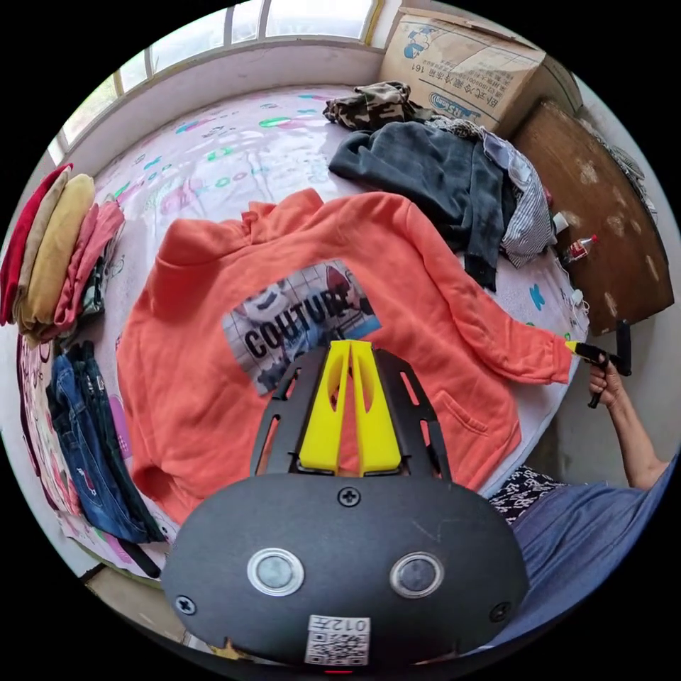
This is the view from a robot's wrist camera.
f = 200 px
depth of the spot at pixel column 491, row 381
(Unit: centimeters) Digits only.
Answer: 32.7
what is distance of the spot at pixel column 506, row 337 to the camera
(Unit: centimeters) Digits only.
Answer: 36.2
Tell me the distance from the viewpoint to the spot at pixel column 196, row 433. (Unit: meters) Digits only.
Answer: 0.246
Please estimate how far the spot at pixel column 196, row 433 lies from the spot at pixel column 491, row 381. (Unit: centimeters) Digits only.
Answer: 53.5
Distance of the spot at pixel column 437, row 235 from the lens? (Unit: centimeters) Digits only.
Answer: 32.0
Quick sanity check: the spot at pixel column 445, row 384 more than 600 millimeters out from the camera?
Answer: No
